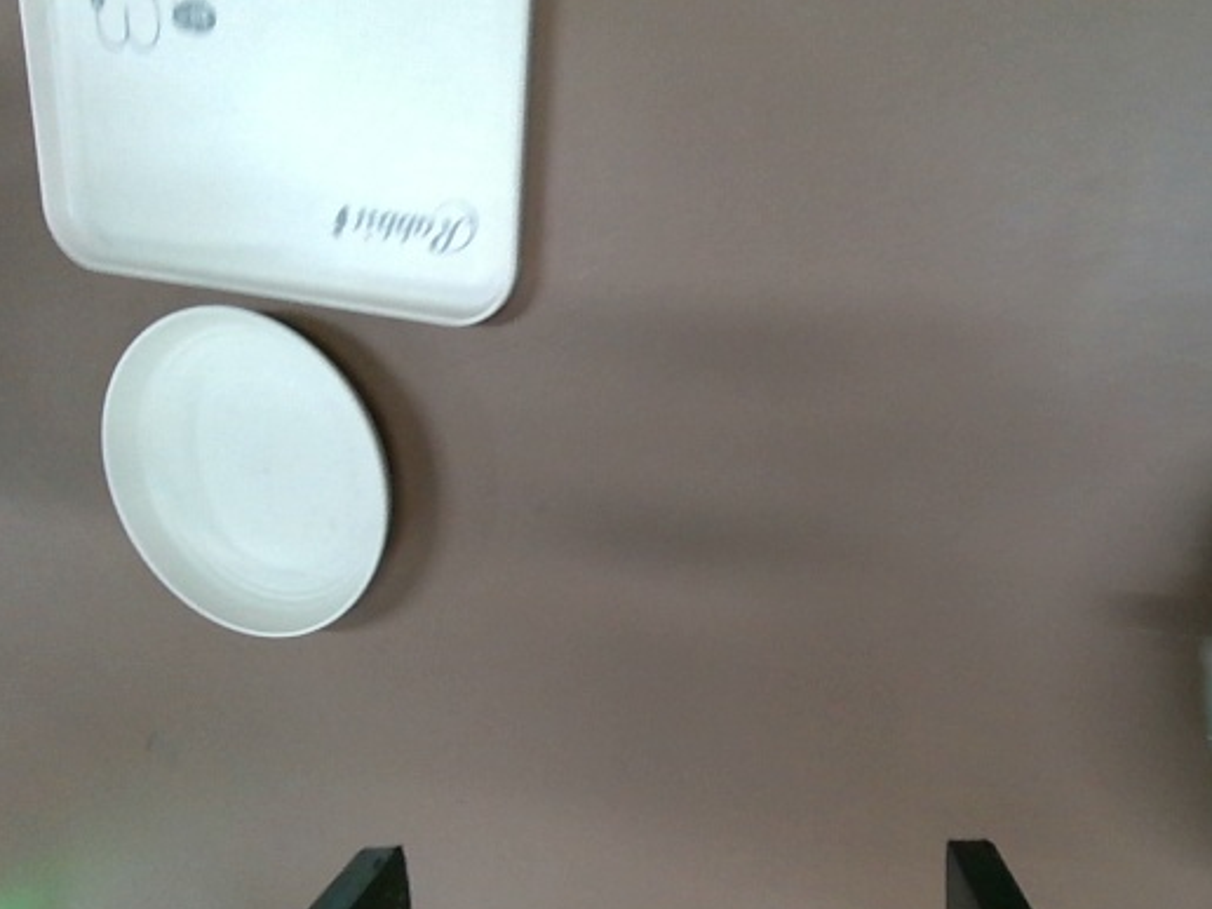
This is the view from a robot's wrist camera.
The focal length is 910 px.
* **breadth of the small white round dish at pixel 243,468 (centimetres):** 19.8
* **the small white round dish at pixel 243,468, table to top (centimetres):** 1.7
